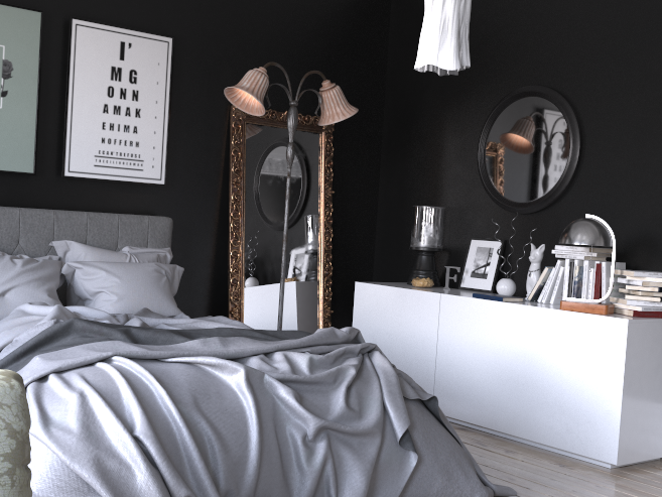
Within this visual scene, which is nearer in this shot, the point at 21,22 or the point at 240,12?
the point at 21,22

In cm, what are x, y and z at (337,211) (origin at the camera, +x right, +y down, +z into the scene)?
(5, -31, 752)

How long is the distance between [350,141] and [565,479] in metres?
3.59

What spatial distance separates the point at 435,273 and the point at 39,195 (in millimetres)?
3026

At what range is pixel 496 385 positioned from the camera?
19.2 feet

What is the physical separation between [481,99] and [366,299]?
5.81ft

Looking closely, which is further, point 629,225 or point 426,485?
point 629,225

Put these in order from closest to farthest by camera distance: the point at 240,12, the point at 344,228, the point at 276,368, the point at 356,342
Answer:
the point at 276,368 < the point at 356,342 < the point at 240,12 < the point at 344,228

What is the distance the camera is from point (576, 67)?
6254 millimetres

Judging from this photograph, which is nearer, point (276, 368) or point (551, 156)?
point (276, 368)

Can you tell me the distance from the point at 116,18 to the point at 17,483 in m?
4.95

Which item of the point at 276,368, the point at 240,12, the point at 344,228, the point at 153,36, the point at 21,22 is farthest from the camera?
the point at 344,228

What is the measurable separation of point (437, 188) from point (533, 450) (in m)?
2.45

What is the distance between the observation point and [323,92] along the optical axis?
21.4 ft

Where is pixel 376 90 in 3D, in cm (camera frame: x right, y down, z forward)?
(39, -136, 772)

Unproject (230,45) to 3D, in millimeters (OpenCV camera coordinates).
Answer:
(-766, -1536, 6778)

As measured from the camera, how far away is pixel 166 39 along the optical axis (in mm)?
6387

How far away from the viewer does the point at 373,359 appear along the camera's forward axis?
4410 mm

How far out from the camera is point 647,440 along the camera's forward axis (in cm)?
533

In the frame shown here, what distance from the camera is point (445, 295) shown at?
6.23m

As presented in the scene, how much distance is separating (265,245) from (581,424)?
278 centimetres

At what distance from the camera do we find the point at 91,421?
3340 millimetres

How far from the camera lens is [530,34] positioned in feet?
21.6
